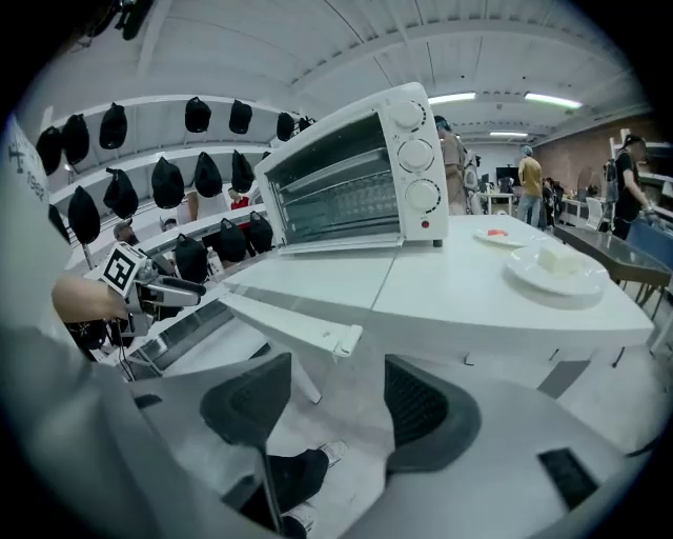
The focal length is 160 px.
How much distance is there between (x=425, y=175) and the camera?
0.19 m

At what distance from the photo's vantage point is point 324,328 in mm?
145

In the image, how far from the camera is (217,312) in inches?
47.13

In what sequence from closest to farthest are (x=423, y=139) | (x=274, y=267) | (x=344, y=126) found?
(x=423, y=139) < (x=344, y=126) < (x=274, y=267)

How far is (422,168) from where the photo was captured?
187mm

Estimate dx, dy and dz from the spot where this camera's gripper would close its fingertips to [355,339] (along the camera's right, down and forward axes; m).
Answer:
(0.024, 0.001, 0.019)

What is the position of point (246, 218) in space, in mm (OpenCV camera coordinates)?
(-588, -370, 937)

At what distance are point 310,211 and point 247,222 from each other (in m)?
0.68

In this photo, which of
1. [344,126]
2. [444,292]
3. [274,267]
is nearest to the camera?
[444,292]

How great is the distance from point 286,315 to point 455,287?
0.19 metres

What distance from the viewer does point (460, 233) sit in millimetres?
299

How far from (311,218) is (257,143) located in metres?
1.73

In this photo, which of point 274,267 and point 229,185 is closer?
point 274,267

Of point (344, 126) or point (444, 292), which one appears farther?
point (344, 126)

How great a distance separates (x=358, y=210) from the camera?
52.5cm

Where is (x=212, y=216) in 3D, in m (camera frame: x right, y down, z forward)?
(-0.687, -0.326, 0.729)

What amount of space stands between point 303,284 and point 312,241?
182 millimetres

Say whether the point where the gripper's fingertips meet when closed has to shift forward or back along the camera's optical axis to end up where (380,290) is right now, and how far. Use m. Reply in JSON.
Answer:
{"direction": "forward", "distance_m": 0.072}

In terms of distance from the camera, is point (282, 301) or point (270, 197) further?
point (270, 197)

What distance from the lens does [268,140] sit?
140.9 centimetres

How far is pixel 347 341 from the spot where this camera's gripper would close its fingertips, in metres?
0.03

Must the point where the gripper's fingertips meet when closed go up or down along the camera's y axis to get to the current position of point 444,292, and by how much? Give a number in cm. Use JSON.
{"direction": "up", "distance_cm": 3.5}

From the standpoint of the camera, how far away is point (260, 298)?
27.0cm

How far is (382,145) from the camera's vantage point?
243 millimetres

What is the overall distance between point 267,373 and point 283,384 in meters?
0.02

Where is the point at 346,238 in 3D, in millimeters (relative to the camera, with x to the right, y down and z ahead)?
(23, -77, 335)

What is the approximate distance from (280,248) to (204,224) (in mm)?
646
